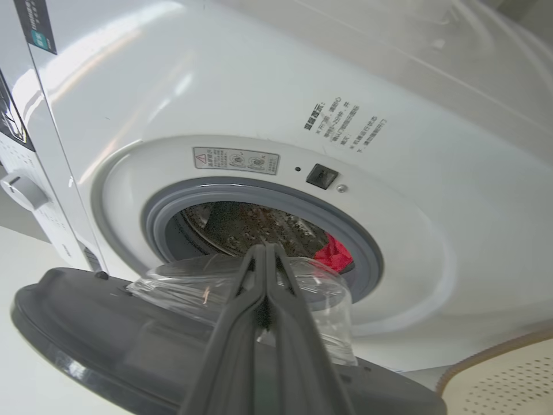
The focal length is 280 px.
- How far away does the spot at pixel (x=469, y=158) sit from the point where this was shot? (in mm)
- Approx. 184 mm
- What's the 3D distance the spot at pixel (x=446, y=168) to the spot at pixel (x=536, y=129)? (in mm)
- Approx. 65 mm
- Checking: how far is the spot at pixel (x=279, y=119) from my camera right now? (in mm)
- Approx. 189 mm
